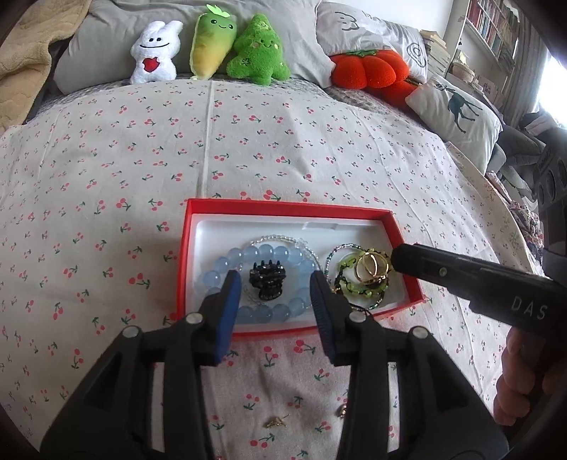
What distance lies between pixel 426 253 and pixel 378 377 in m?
0.086

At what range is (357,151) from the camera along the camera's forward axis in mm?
340

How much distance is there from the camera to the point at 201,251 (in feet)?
0.466

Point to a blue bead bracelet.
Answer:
(255, 252)

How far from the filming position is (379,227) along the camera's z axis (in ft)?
0.624

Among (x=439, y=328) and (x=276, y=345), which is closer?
(x=276, y=345)

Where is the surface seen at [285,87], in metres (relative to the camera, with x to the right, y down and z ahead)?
(0.029, -0.338, 0.471)

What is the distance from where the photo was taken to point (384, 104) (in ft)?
2.047

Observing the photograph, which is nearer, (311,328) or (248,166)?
(311,328)

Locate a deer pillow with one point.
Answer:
(458, 110)

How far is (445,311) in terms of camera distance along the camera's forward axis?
0.610 ft

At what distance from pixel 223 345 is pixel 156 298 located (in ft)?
0.339

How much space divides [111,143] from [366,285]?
0.342 metres

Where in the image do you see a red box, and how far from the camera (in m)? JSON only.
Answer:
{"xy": [394, 229], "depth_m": 0.179}

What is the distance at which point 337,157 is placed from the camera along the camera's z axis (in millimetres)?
314

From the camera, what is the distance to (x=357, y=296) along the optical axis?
15.1cm

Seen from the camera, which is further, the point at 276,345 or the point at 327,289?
the point at 276,345

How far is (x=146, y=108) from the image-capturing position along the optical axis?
0.843ft

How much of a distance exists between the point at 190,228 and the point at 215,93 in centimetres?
27.2

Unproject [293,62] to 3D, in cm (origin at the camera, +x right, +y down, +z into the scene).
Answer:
(5.6, -46.8, 51.0)
